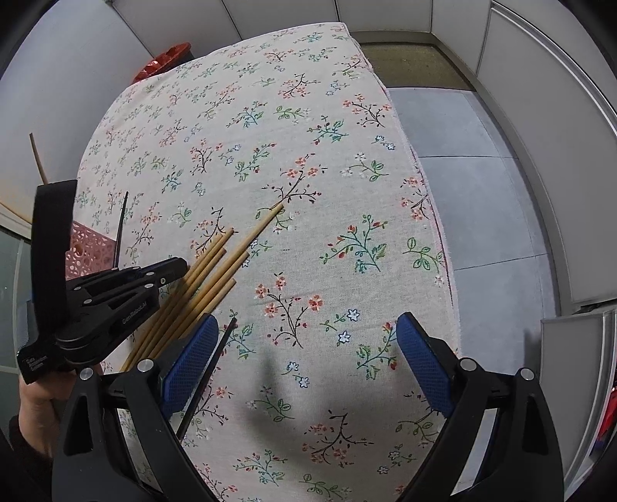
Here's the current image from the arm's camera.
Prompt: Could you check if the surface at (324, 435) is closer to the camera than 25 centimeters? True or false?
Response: True

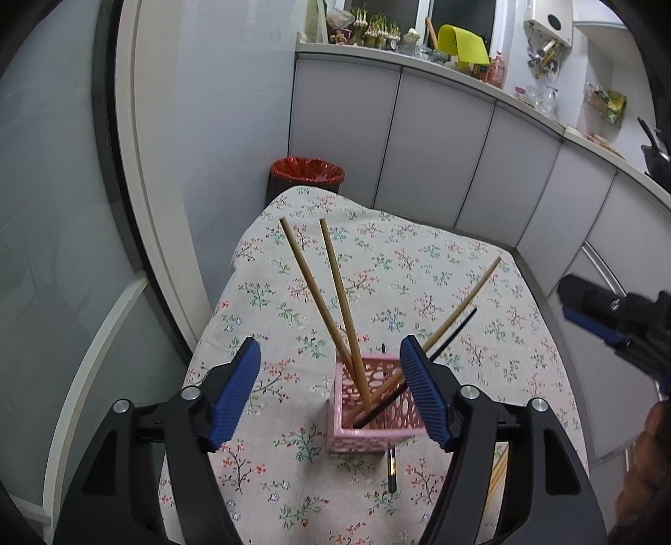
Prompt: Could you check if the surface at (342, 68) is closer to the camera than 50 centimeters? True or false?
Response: False

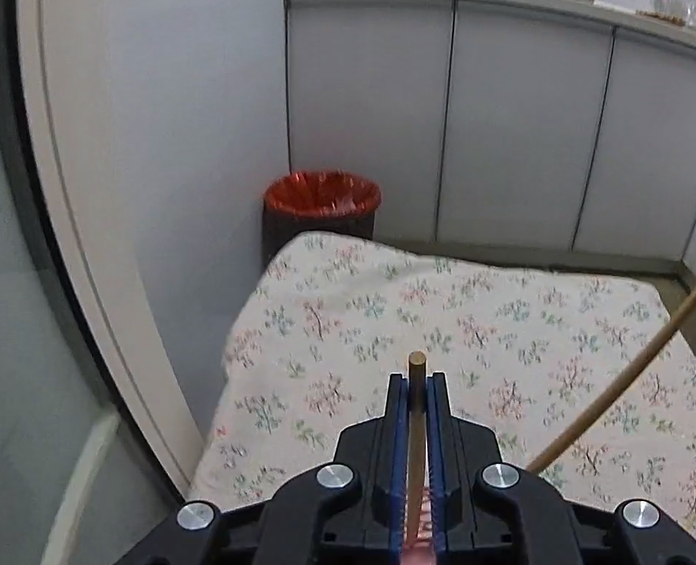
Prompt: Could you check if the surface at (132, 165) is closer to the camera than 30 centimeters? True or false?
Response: False

